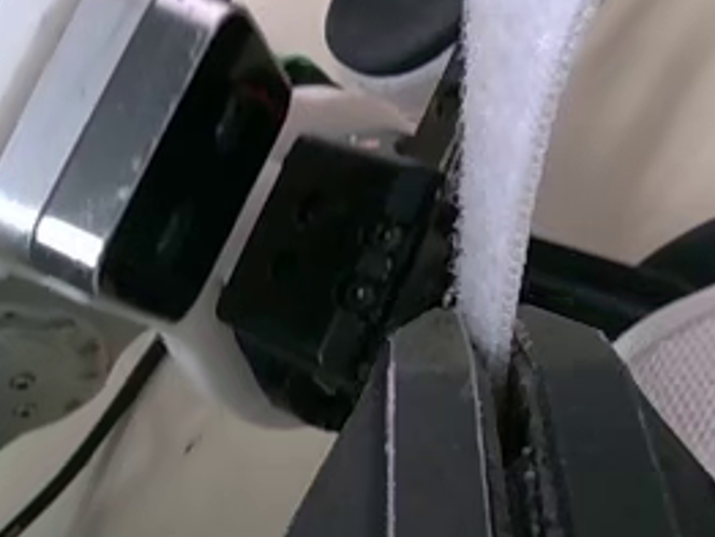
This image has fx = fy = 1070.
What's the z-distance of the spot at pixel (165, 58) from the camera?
I'd estimate 5.4 inches.
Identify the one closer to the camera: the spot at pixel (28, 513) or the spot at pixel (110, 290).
The spot at pixel (110, 290), I think.
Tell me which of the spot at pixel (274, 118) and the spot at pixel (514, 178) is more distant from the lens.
It would be the spot at pixel (274, 118).
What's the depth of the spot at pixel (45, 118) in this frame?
Its depth is about 5.4 inches.
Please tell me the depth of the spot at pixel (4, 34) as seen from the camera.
5.5 inches or so.
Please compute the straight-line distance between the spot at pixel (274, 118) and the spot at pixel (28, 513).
Best guess: 8.8 inches.
